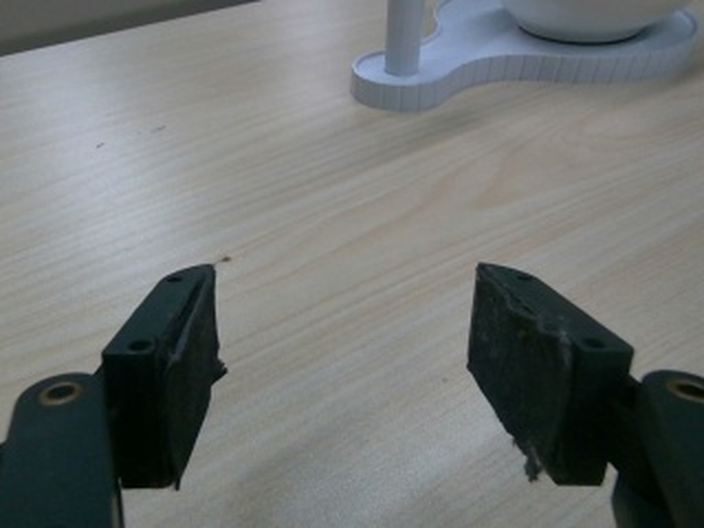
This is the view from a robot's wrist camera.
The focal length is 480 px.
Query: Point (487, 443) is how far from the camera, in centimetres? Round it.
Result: 13 centimetres.
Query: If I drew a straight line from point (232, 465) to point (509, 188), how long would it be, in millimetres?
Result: 161 millimetres.
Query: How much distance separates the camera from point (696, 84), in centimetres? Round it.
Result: 30 centimetres.
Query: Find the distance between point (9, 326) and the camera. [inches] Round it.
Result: 6 inches.
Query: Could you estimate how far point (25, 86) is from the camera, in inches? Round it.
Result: 12 inches.
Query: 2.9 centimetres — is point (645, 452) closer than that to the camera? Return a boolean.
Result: False
